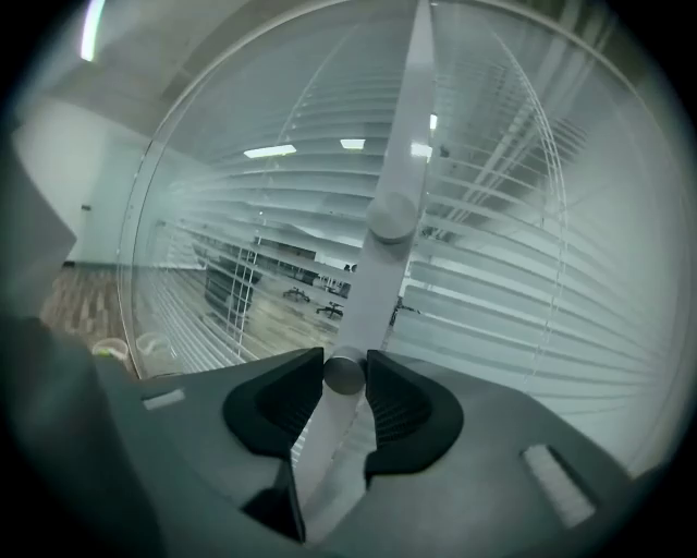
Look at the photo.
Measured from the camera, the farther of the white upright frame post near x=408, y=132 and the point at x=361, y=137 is the point at x=361, y=137.
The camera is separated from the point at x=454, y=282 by 12.8 centimeters.
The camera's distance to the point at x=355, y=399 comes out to 12.3 centimeters.
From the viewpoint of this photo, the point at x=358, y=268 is 11.4 centimeters away.
